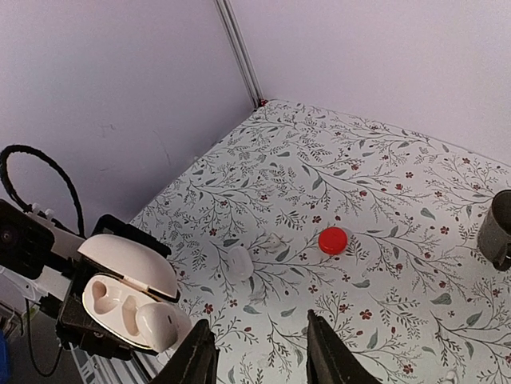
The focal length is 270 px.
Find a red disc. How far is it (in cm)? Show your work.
Position in the image: (332, 240)
Endpoints: (323, 251), (343, 230)
Span in the image = sqrt((343 - 323)^2 + (251 - 230)^2) = 29 px
Real span ≈ 4.8 cm
Distance from the camera = focal length * real span / span in the image = 270 * 4.8 / 29 = 44.7 cm
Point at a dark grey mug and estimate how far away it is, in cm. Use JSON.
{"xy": [490, 232], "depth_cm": 29.5}
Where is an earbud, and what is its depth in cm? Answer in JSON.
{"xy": [155, 318], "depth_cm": 8.0}
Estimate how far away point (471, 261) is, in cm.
33.1
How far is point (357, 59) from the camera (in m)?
0.543
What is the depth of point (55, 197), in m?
0.547
